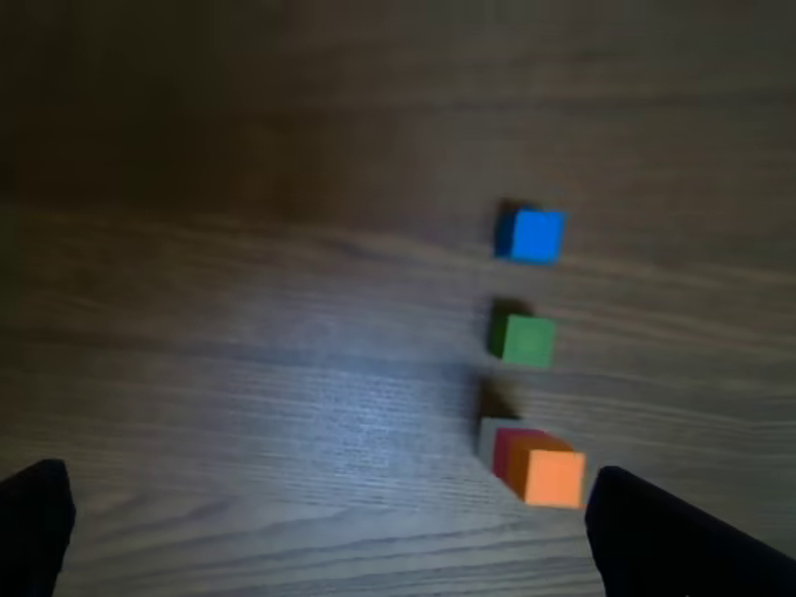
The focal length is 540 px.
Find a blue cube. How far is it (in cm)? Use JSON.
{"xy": [528, 229], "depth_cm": 29.3}
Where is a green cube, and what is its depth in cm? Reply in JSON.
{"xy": [524, 334], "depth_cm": 29.1}
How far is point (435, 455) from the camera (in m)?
0.31
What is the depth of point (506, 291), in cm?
31.5
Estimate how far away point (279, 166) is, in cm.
31.0
